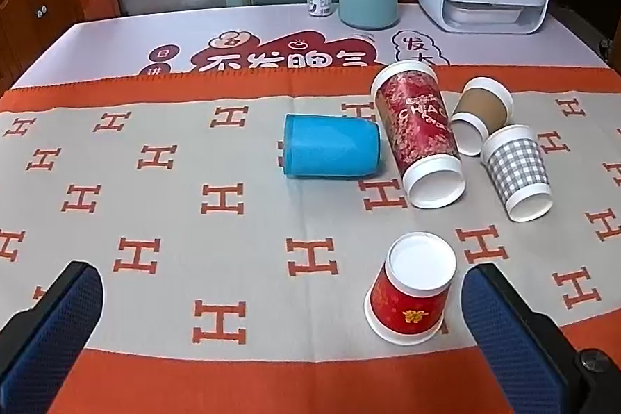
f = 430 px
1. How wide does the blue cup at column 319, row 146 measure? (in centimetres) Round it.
Around 7 centimetres.
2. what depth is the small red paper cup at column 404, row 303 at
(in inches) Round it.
Around 12 inches.
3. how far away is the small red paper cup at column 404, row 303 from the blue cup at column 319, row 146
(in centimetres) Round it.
Around 20 centimetres.
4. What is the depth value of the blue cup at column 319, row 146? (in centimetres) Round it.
Around 45 centimetres.
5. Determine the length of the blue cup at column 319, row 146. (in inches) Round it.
Around 4 inches.
